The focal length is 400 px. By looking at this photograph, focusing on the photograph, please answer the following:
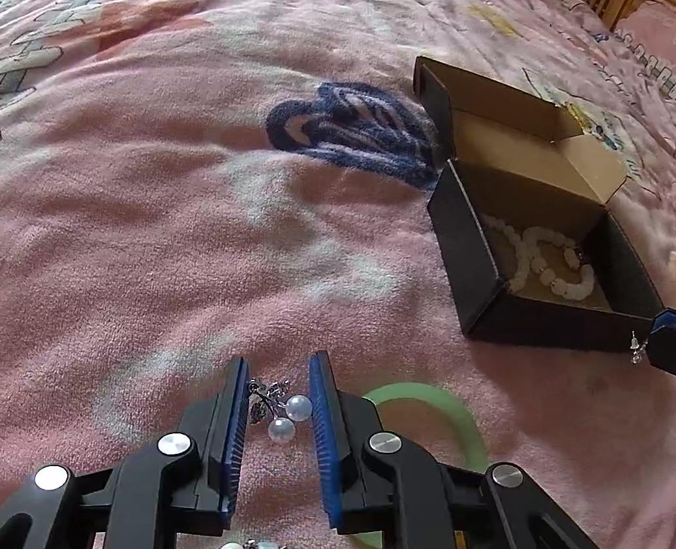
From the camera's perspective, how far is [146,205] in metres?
0.20

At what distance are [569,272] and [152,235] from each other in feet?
0.87

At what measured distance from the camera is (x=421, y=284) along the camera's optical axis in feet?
0.68

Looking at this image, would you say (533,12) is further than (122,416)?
Yes

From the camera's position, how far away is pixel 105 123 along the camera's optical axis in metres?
0.22

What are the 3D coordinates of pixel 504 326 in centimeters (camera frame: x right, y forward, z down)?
(8.1, 18.3, 2.5)

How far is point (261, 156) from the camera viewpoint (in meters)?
0.23

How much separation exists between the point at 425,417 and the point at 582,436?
0.10 m

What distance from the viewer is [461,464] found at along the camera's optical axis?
6.30 inches

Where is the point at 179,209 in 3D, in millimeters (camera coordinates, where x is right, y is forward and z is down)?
(-83, 200, -35)

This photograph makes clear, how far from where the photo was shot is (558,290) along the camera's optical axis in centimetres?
22.9

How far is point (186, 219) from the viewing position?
7.72 inches

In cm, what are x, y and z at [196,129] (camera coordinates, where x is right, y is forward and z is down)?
(-8.8, 23.3, -9.3)

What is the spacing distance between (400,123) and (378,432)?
9.83 inches

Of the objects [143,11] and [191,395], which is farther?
[143,11]

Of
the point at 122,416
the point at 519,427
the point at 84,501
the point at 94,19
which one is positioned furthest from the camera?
the point at 94,19

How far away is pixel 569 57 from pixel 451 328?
0.66 metres

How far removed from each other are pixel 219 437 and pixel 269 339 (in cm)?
8.9

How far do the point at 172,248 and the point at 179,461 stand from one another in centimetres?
13.4

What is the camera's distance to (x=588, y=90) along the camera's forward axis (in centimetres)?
48.0

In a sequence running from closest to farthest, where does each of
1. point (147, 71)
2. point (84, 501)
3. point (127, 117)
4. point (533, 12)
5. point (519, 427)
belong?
1. point (84, 501)
2. point (519, 427)
3. point (127, 117)
4. point (147, 71)
5. point (533, 12)

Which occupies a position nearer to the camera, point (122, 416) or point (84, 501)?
point (84, 501)

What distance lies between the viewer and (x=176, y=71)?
0.854ft
